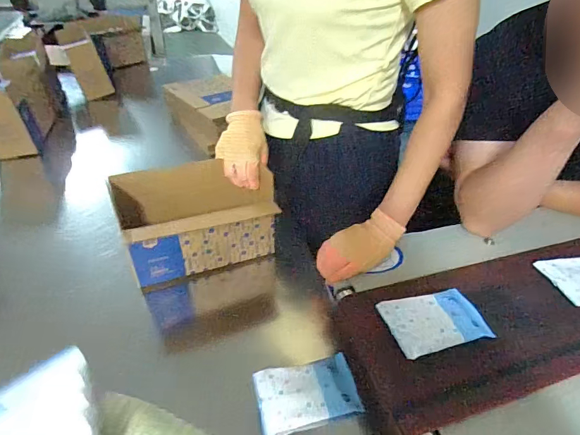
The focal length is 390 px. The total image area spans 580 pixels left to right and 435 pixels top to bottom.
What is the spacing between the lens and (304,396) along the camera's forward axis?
1.644 ft

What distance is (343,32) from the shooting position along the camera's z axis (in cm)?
55.3

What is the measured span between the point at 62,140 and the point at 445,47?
43.08 inches

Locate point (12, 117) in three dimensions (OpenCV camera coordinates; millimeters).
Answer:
(-654, -237, 949)

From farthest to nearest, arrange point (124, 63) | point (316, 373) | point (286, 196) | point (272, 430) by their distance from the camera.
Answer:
point (124, 63)
point (286, 196)
point (316, 373)
point (272, 430)

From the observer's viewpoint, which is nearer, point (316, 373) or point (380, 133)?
point (316, 373)

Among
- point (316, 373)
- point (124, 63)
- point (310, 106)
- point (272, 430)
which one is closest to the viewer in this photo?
point (272, 430)

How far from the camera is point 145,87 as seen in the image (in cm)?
173.9

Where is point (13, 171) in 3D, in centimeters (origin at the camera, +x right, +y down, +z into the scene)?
(-69.4, -11.5, 101.0)

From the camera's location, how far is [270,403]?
1.615 feet

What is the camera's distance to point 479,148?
24.29 inches

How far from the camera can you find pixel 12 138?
0.969 meters

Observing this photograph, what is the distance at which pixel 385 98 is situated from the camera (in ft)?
2.136

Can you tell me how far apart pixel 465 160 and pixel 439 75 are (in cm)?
16.7

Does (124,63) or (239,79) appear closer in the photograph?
(239,79)

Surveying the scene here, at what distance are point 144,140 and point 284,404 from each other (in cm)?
92.1

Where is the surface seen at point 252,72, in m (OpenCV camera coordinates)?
(-0.067, -0.265, 0.713)

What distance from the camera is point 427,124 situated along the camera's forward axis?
576mm

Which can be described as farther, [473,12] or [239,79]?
[239,79]

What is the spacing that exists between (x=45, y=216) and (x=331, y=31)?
3.232 feet

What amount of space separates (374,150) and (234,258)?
12.34 inches

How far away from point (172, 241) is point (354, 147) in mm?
342

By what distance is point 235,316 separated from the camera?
2.404 feet
